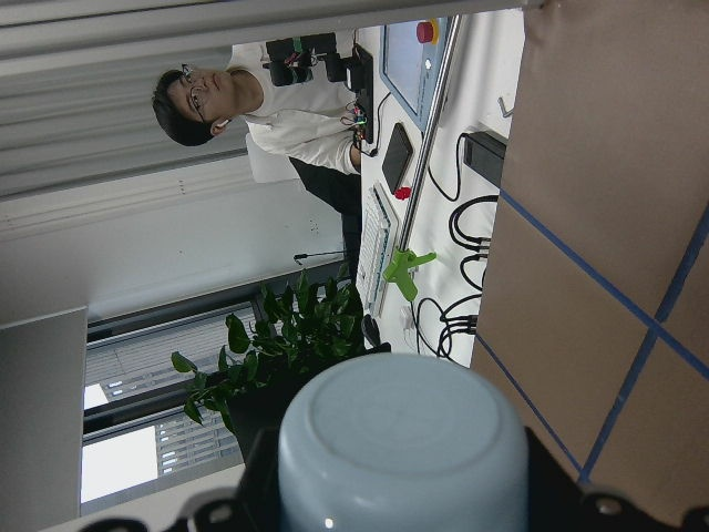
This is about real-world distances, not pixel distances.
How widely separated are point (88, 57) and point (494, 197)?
48.5 centimetres

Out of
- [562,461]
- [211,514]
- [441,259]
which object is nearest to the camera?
[211,514]

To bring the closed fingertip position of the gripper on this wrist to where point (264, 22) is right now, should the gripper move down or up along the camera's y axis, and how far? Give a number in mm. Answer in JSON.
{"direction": "up", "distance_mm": 237}

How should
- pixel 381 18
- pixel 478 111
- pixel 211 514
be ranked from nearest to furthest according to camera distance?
pixel 211 514 → pixel 381 18 → pixel 478 111

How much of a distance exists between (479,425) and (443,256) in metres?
0.864

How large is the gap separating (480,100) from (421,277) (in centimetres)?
45.5

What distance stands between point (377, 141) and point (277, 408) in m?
0.613

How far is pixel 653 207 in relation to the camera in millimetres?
406

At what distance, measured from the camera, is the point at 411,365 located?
0.458 feet

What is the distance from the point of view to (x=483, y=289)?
700 millimetres

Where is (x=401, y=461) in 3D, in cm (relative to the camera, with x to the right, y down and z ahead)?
(0.9, 4.0, 10.6)

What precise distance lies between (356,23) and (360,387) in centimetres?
34.7

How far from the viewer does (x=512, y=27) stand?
62.0 cm

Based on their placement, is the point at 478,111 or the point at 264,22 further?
the point at 478,111

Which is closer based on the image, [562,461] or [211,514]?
[211,514]

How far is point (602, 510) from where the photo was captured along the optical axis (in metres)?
0.105

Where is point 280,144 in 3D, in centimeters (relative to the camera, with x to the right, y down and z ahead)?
(-23.7, -37.9, 160.8)

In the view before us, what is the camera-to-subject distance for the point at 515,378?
0.677 meters

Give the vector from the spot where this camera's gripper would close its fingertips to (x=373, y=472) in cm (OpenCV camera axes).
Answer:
(-0.8, -1.6, -5.7)

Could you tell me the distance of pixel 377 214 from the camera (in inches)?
46.31

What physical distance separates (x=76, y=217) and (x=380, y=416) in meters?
3.706

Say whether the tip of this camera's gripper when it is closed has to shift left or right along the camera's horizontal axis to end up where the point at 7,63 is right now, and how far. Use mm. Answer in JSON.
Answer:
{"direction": "left", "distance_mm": 243}

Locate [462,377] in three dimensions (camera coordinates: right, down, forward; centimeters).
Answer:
(2.7, 2.9, 13.3)

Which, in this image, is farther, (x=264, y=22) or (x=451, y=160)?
(x=451, y=160)

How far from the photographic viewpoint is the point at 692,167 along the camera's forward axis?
365 mm

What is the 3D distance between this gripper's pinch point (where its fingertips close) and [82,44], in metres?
0.342

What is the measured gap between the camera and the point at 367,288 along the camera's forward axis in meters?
1.405
